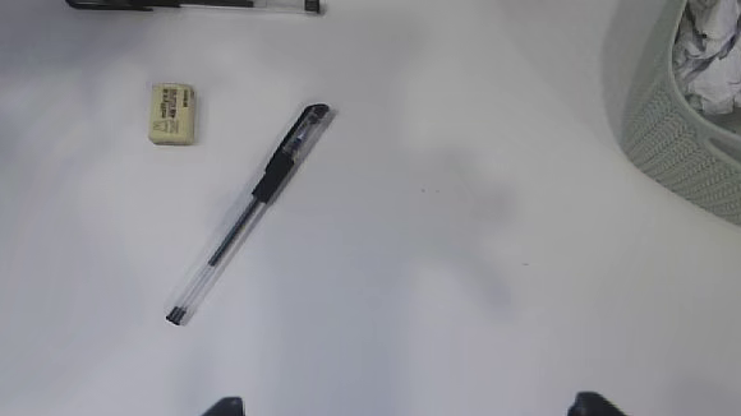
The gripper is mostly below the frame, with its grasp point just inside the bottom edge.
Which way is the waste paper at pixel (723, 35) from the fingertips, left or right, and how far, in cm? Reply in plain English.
For the fingers to line up with the waste paper at pixel (723, 35), the hand should shift 17.6 cm right.
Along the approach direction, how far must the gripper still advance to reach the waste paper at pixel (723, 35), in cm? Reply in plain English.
For the fingertips to be even with the waste paper at pixel (723, 35), the arm must advance 25.9 cm.
